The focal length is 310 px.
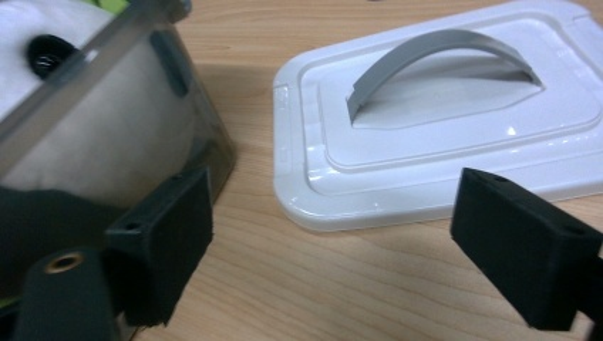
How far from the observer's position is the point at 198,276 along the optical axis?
0.194 meters

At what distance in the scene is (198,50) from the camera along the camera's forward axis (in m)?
0.344

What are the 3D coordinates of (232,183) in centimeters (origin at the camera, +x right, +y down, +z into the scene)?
(-5.0, 1.0, 22.8)

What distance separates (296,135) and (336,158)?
3.7 cm

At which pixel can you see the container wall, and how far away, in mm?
(142, 91), 147 mm

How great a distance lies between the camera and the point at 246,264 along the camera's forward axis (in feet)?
0.624

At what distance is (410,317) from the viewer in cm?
15.4

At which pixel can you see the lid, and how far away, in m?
(440,120), 0.205 m

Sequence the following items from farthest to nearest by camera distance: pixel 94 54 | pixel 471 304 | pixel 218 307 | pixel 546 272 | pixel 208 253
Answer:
pixel 208 253, pixel 218 307, pixel 471 304, pixel 94 54, pixel 546 272

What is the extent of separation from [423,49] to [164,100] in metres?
0.152

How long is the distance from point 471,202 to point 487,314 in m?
0.095

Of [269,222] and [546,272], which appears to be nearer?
[546,272]

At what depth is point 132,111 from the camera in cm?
14.5

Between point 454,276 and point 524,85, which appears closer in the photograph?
point 454,276

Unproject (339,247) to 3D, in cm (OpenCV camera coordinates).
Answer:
(2.2, 4.6, 18.2)

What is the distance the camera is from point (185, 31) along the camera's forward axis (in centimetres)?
37.6

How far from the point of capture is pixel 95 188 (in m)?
0.142

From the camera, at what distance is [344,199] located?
18.6cm
